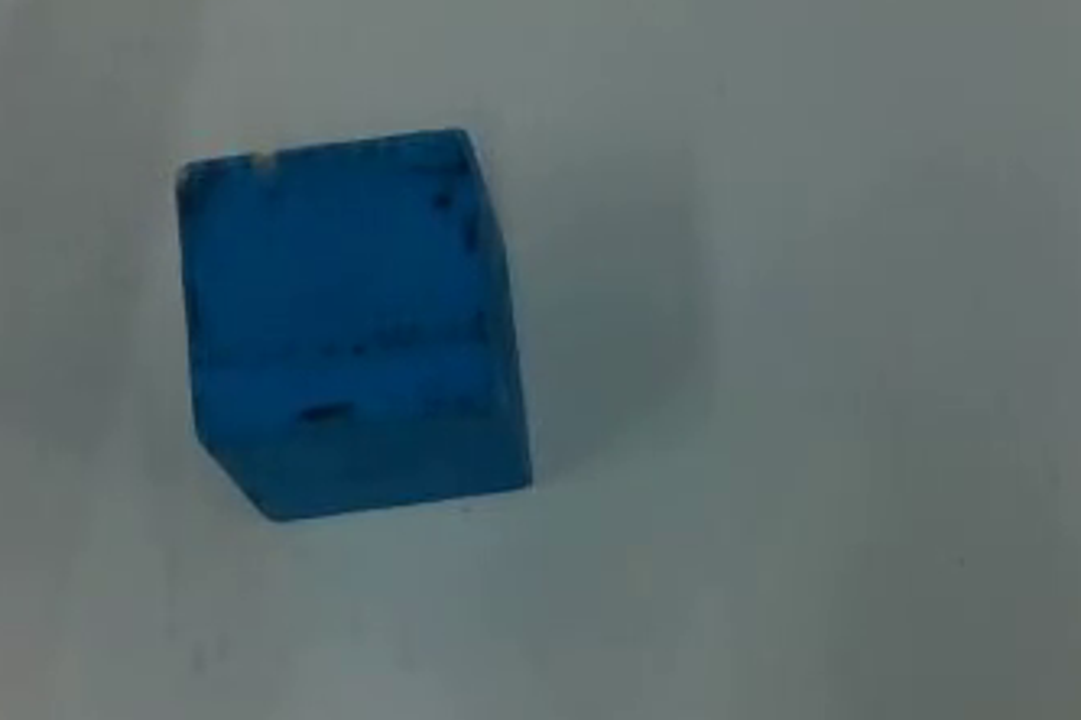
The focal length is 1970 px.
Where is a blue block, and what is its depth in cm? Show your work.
Pixel: (345, 267)
Opposite edges: (327, 148), (371, 509)
Size in the image = sqrt((371 - 327)^2 + (509 - 148)^2) = 364 px
Real size: about 6.5 cm
Depth = focal length * real size / size in the image = 1970 * 6.5 / 364 = 35.2 cm
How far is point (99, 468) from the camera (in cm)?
37.0
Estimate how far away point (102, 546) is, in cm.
36.6
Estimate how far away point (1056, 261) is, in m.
0.374
